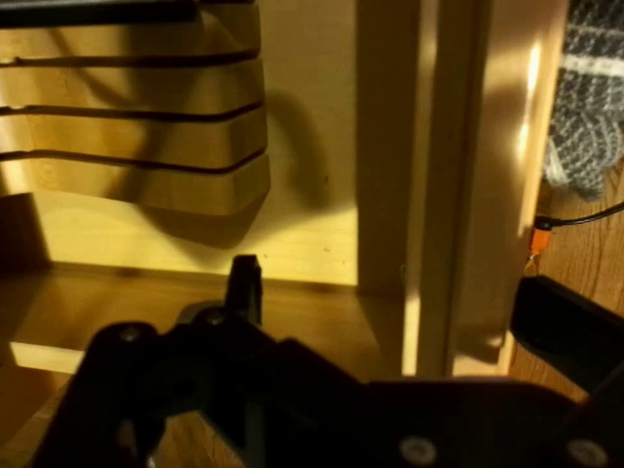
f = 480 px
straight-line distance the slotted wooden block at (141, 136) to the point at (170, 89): 0.03 m
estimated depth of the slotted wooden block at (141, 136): 0.20 m
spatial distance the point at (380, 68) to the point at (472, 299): 0.11 m
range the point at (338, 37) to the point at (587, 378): 0.16 m
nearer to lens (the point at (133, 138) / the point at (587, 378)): the point at (587, 378)
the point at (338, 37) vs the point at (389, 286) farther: the point at (389, 286)
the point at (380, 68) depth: 0.20 m
